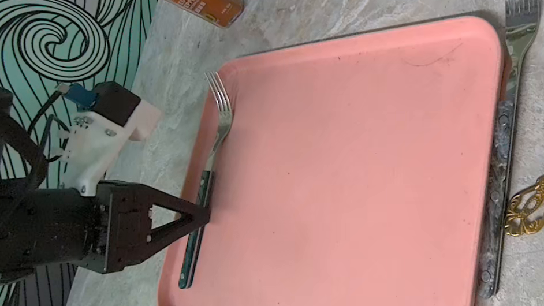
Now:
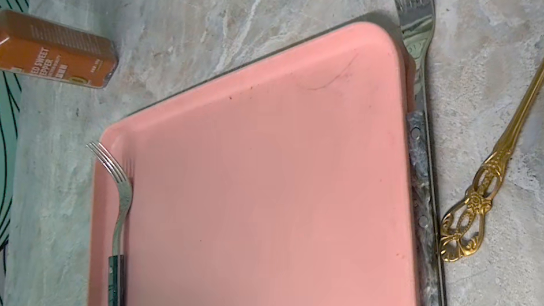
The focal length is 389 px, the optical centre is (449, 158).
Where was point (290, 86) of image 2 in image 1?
[397, 59]
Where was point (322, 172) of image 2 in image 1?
[411, 137]
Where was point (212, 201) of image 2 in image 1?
[307, 142]
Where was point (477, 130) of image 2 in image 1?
out of view
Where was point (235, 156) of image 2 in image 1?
[335, 108]
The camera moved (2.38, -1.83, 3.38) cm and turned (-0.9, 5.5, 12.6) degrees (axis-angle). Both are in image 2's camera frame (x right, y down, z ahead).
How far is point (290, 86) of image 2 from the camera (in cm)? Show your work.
In image 1: (397, 59)
Lens distortion: small, but non-square pixels can throw off triangulation
Depth ~ 26.4 cm
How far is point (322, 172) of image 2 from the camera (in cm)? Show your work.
In image 1: (411, 137)
Lens distortion: small
Corrected for the turn = (411, 137) rotated by (0.9, -5.5, -12.6) degrees = (369, 144)
Disparity in x = 369 - 322 = 47 px
Pixels from centre = 369 - 449 = -80 px
Depth = (focal length * move right - pixels from centre * move ahead) / disparity = (389 * 2.38 - (-80) * 3.38) / 47 = (925.82 - (-270.4)) / 47 = 1196.22 / 47 = 25.5 cm
